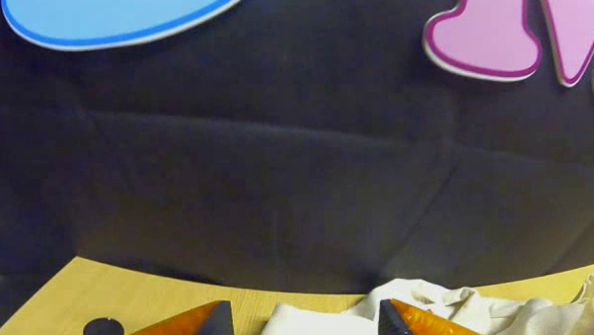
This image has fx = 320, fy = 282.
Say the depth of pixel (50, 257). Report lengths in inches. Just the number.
13.9
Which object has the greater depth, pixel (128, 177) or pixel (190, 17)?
pixel (128, 177)
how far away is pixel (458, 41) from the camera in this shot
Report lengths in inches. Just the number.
7.7
